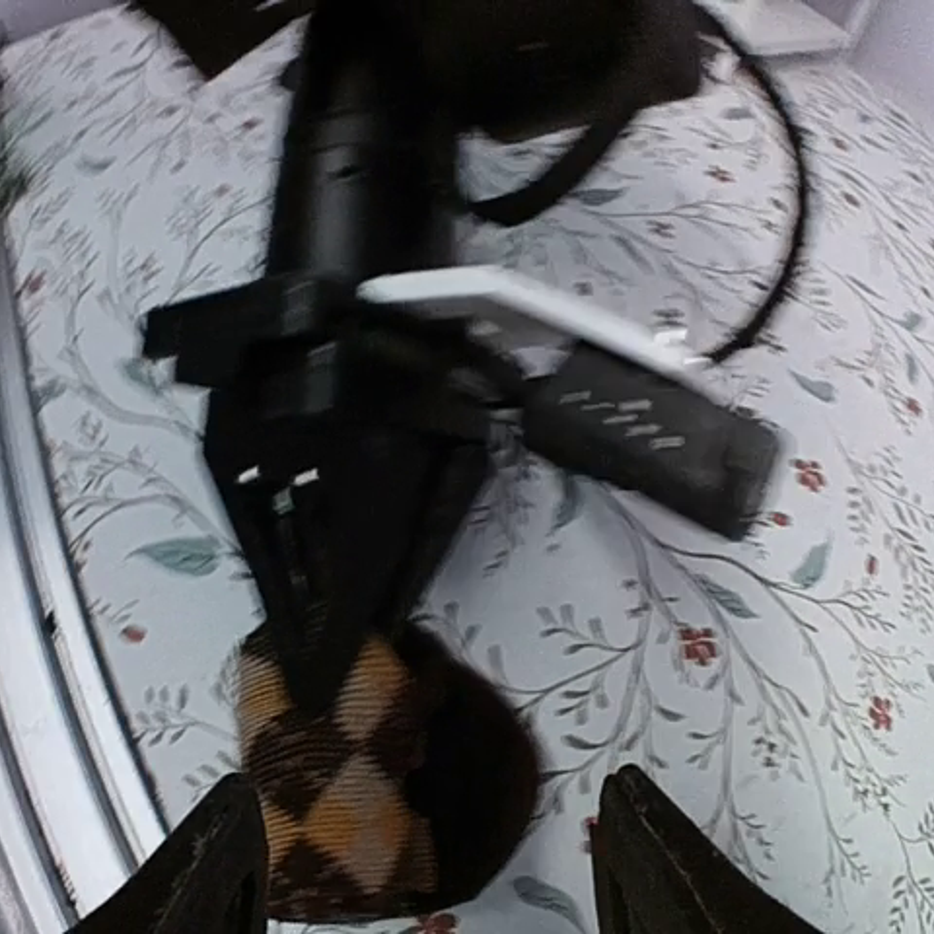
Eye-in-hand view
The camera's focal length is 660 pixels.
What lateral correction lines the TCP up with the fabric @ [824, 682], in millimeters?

Right 149 mm.

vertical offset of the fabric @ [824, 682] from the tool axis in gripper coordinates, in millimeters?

Down 76 mm.

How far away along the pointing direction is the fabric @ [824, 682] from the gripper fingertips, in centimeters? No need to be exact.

9 cm.

